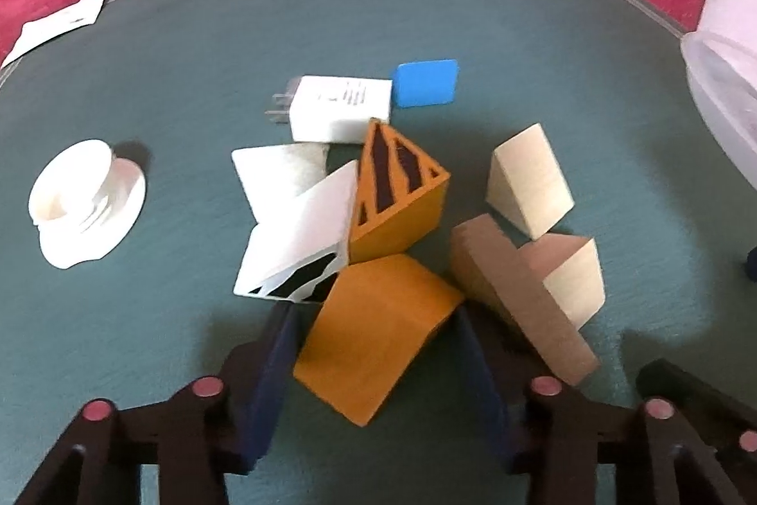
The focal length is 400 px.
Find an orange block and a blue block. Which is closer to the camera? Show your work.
Orange block: at (382, 310), depth ≈ 10.4 cm
Blue block: at (418, 84), depth ≈ 18.4 cm
Depths: 10.4 < 18.4
Closer to the camera: orange block
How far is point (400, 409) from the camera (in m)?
0.108
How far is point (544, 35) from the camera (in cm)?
25.7
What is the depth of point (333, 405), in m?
0.107
